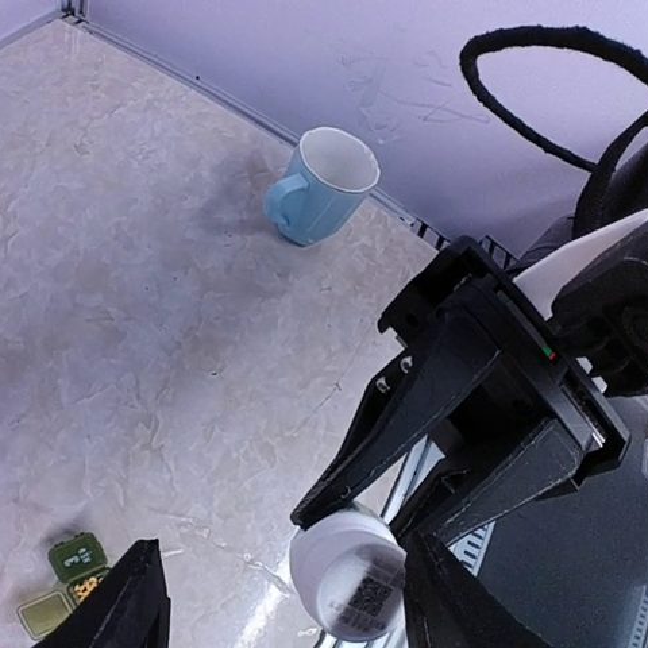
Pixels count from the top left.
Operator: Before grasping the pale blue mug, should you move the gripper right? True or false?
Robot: true
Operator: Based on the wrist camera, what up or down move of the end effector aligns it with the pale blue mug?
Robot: 2.7 cm up
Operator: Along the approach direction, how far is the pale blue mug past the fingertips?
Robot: roughly 41.4 cm
